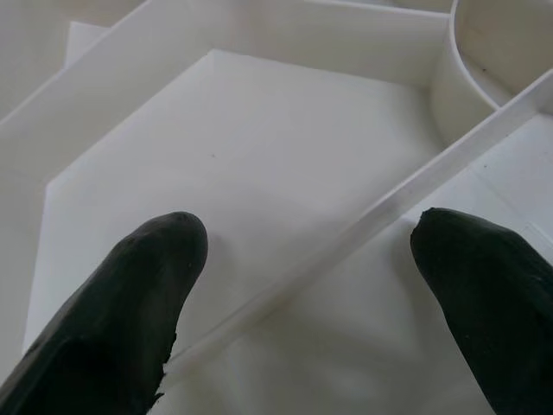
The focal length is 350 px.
Of the spot at pixel x=158, y=267 and the spot at pixel x=373, y=38, the one in front from the camera's view is the spot at pixel x=158, y=267.
Between the spot at pixel x=56, y=331 and the spot at pixel x=401, y=47, the distance is thirteen centimetres.
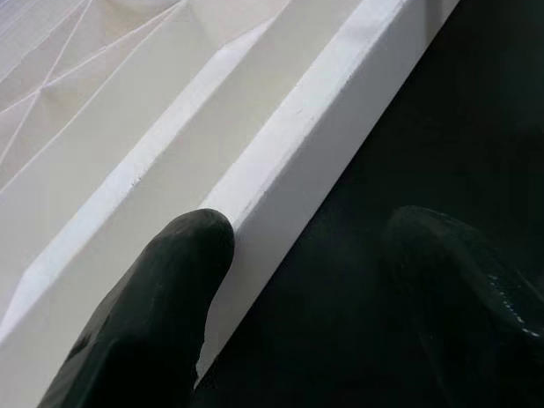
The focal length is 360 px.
Of the spot at pixel x=466, y=285 and the spot at pixel x=216, y=278, the one in front from the camera's view is the spot at pixel x=466, y=285.
Between the spot at pixel x=310, y=231 and the spot at pixel x=466, y=285, the distance is seven centimetres.
